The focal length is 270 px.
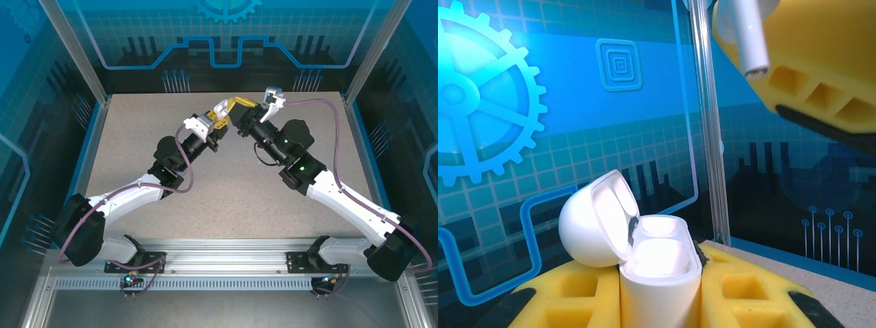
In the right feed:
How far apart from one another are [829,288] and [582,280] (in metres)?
0.66

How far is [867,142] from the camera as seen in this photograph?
8.2cm

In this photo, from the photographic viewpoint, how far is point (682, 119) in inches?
29.65

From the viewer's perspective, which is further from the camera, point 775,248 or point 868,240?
point 775,248

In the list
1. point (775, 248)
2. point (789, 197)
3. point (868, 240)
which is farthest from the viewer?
point (775, 248)

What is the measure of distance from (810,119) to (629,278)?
7.5 cm

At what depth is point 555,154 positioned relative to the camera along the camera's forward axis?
52.7 cm

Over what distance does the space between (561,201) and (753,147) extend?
0.52 m

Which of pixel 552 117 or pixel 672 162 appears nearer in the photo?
pixel 552 117

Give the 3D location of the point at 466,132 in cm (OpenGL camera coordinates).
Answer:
(-31.1, 5.1, -43.0)

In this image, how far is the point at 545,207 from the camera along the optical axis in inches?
20.33

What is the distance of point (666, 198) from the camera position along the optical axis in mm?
725

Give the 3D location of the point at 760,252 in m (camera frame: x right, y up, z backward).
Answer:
(0.290, -0.250, -0.746)

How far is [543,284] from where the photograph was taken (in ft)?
0.21

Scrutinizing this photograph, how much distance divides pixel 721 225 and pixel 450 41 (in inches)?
31.04

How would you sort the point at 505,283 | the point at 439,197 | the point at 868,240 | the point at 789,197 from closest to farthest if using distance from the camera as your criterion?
the point at 439,197, the point at 505,283, the point at 868,240, the point at 789,197

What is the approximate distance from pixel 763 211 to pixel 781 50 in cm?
75.5

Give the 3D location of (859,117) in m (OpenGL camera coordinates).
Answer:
(0.060, 0.014, -0.077)

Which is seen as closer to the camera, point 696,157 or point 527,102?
point 527,102

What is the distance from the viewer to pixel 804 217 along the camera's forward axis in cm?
67.1

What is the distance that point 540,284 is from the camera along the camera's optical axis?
0.06 m

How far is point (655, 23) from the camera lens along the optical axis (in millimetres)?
678

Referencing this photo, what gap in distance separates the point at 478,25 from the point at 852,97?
0.55m
